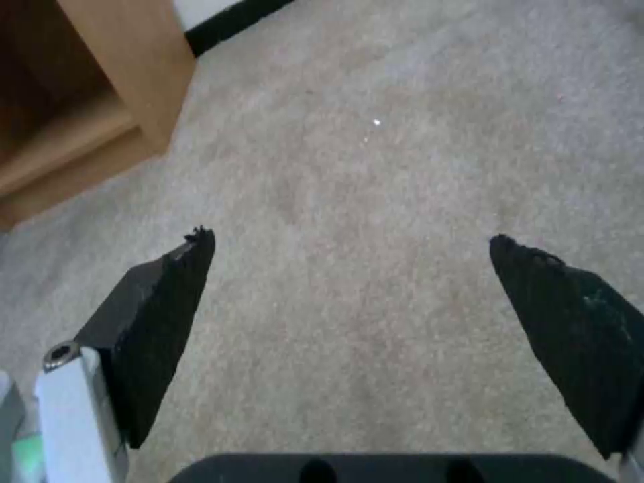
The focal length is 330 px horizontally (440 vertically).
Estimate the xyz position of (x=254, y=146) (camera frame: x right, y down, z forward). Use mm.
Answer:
(-105, -111, 504)

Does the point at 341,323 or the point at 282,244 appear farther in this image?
the point at 282,244

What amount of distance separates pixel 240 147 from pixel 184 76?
12.88 inches

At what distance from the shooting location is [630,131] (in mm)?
292

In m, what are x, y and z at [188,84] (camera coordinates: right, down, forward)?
(-0.305, -0.270, 0.741)

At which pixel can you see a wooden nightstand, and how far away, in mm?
[113, 80], 522 mm

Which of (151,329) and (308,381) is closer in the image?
(151,329)

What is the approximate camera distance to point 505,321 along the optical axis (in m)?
0.246

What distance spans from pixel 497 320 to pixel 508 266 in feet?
0.541

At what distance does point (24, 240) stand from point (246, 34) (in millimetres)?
557

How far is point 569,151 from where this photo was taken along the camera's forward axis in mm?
303

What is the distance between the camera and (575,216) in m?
0.270

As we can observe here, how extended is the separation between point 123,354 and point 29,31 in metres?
0.983

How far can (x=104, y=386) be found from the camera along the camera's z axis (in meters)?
0.069

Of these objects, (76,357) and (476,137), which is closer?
(76,357)

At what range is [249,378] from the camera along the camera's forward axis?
29.9 centimetres

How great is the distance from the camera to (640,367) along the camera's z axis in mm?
66

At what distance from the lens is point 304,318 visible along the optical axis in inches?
12.27
